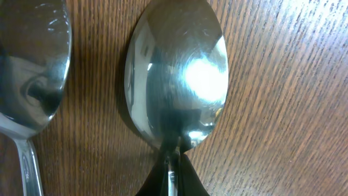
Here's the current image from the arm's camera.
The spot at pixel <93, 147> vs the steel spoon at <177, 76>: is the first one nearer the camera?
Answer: No.
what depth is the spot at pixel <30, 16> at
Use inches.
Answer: 2.6 in.
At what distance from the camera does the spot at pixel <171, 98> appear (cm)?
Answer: 7.5 cm.
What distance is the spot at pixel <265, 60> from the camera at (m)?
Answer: 0.077 m.
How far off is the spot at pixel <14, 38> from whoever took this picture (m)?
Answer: 0.066 m.
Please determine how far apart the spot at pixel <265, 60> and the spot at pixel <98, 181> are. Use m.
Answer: 0.110 m.
